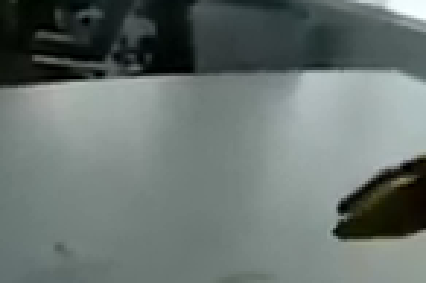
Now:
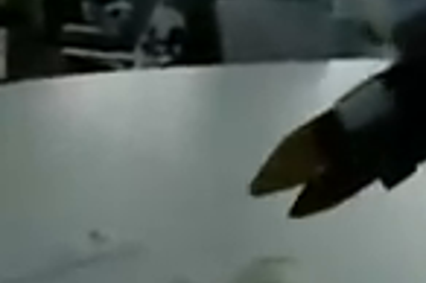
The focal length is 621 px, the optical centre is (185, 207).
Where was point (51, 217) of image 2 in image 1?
[15, 229]
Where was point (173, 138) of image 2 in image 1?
[142, 149]
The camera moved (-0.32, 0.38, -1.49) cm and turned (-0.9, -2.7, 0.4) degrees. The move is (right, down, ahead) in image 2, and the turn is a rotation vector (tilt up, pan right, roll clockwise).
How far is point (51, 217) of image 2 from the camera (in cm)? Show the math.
Match in image 1: (15, 229)
Lens distortion: too large to triangulate
Depth ≈ 60.7 cm
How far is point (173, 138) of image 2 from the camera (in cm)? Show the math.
Match in image 1: (142, 149)
Lens distortion: small
With the camera's turn undone = (142, 149) rotated by (0.9, 2.7, -0.4) degrees = (171, 139)
Parallax in x = 171 - 173 = -2 px, too small to triangulate
Depth ≈ 80.6 cm
